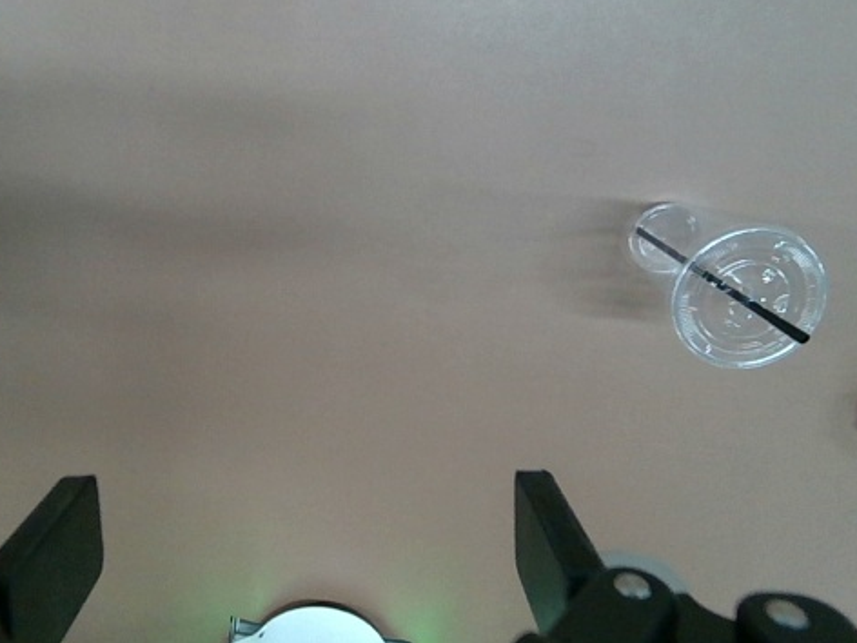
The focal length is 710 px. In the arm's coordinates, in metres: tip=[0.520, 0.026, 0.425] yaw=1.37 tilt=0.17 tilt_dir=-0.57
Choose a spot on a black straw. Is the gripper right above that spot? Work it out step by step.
Black straw: at (727, 289)
Where the gripper would land: (368, 159)
Offset right in the image ≈ 0.247 m
Offset up in the image ≈ -0.068 m
Image right, in the arm's axes = (cos(yaw), sin(yaw)) = (cos(1.37), sin(1.37)) = (0.199, 0.980)
Image up, in the arm's axes = (-sin(yaw), cos(yaw)) = (-0.980, 0.199)
Move = offset right · image right + offset up · image up = 0.247 · (0.199, 0.980) + (-0.068) · (-0.980, 0.199) = (0.116, 0.229) m
New position = tip + move = (0.520, 0.026) + (0.116, 0.229) = (0.636, 0.255) m
Length of the move = √(0.116² + 0.229²) = 0.257 m
Lined up (within 0.02 m)? 0.257 ≥ 0.02, so no
